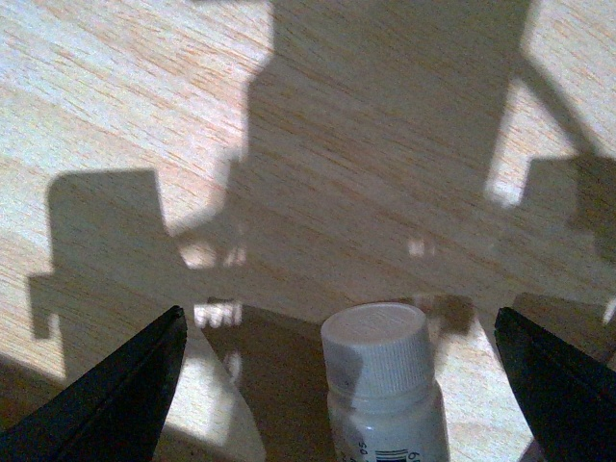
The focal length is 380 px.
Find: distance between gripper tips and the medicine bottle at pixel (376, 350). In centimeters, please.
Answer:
Distance is 1.3 centimetres.
